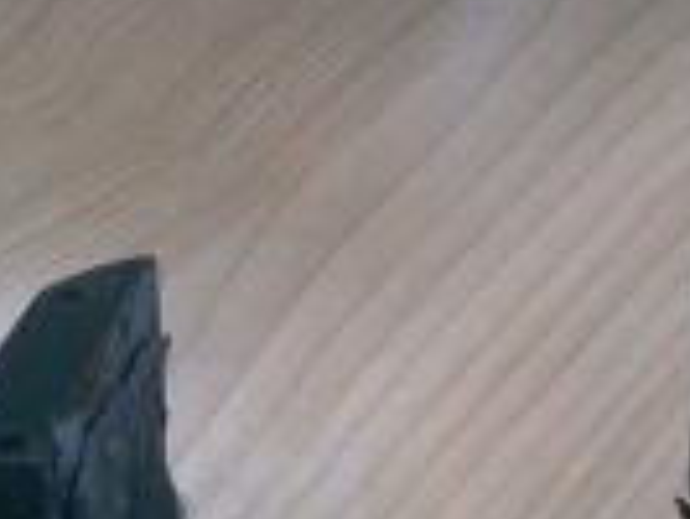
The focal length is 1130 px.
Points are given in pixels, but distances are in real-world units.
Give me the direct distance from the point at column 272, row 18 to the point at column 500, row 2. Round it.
5 centimeters
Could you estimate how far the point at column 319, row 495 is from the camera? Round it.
17 centimeters
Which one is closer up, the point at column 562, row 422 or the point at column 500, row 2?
the point at column 562, row 422
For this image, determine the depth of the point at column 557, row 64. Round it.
22 centimeters
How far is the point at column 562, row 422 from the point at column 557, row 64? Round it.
7 centimeters
